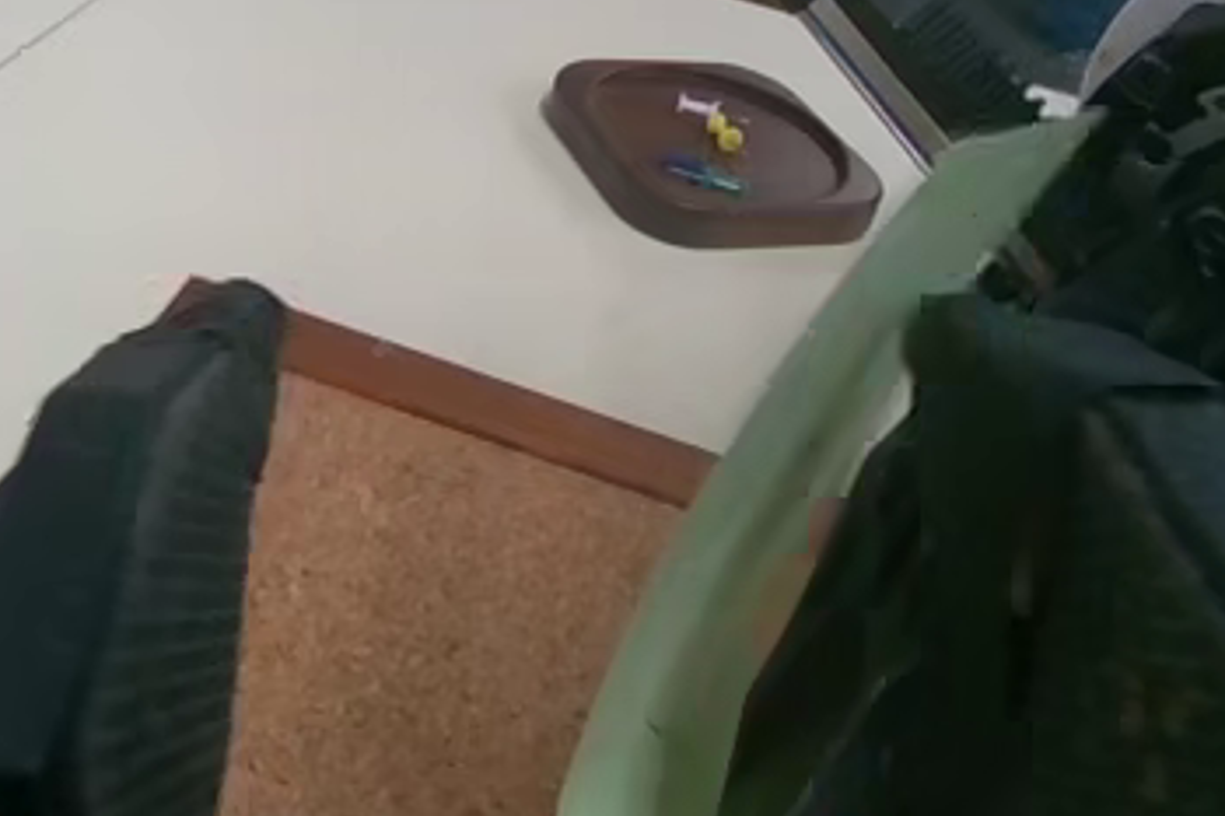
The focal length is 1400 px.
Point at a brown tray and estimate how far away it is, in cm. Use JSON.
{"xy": [810, 197], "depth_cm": 40.9}
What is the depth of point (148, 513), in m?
0.071
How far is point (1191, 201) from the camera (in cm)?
13.1
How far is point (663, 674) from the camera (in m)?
0.112
